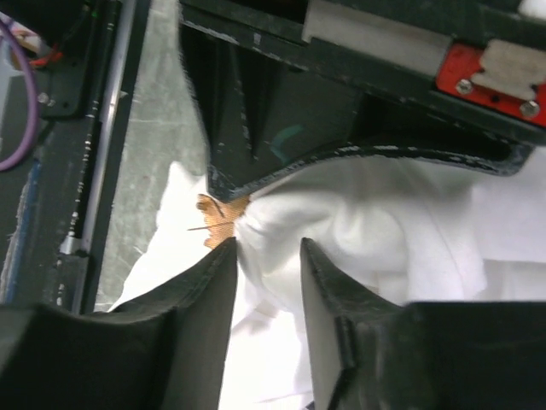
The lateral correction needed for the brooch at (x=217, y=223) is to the left.
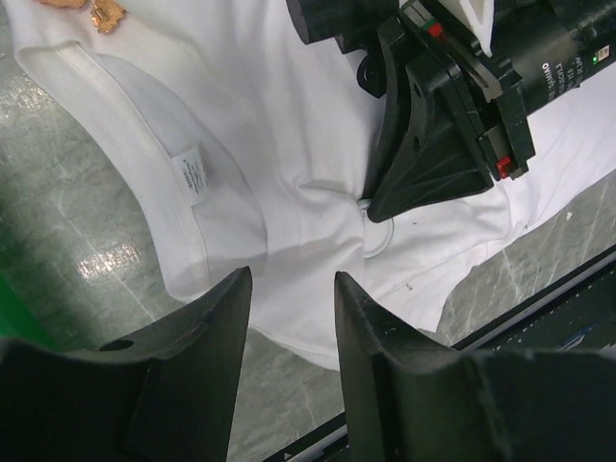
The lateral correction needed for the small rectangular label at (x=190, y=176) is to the left.
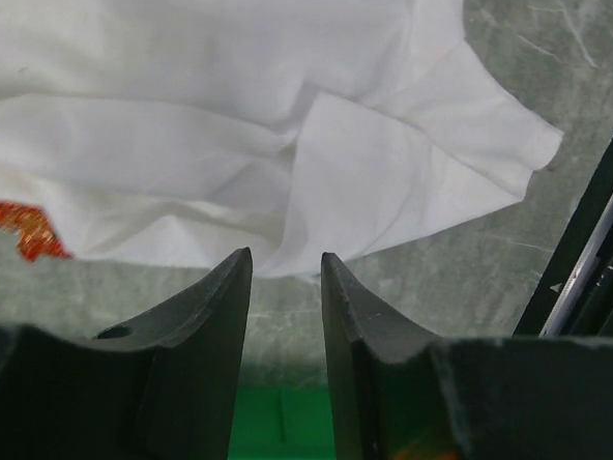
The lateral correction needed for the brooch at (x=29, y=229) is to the left.
